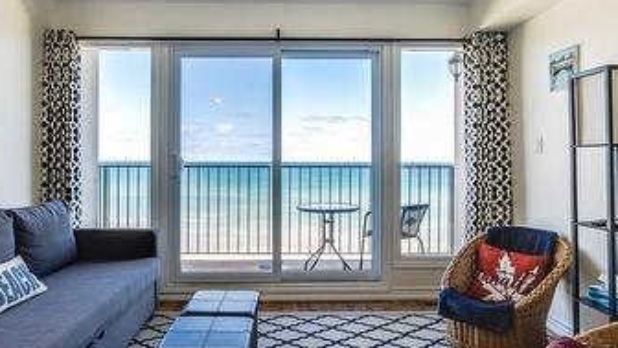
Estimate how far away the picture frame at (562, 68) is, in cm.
309.5
